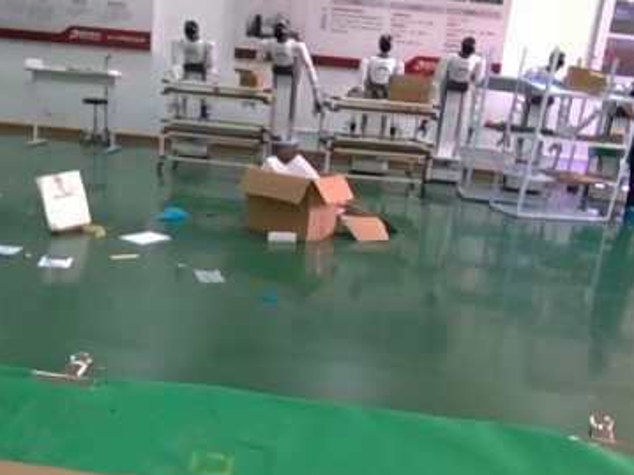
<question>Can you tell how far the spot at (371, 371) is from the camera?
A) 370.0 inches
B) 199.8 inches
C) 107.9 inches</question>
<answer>C) 107.9 inches</answer>
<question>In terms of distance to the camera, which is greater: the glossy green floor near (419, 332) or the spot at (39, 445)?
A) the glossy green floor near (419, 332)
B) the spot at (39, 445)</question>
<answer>A) the glossy green floor near (419, 332)</answer>
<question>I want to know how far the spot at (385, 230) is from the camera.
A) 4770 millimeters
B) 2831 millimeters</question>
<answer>A) 4770 millimeters</answer>
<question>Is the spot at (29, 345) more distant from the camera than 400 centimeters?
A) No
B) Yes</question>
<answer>A) No</answer>
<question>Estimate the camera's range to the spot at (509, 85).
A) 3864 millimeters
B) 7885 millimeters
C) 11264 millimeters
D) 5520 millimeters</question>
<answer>D) 5520 millimeters</answer>
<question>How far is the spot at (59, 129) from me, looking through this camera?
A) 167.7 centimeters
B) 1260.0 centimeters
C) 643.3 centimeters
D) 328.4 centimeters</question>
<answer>C) 643.3 centimeters</answer>
